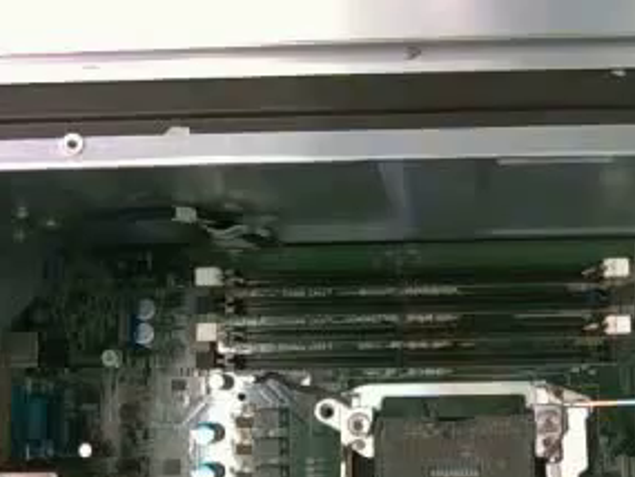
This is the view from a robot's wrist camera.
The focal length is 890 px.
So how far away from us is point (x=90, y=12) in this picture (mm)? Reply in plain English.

The camera is 393 mm from point (x=90, y=12).

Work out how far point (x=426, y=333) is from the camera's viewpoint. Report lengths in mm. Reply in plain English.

It's roughly 327 mm from the lens.

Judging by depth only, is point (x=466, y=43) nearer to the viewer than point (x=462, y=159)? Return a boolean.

False

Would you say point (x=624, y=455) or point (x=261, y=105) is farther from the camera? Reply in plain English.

Farther: point (x=624, y=455)

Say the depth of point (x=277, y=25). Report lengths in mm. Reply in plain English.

Point (x=277, y=25) sits about 382 mm away.

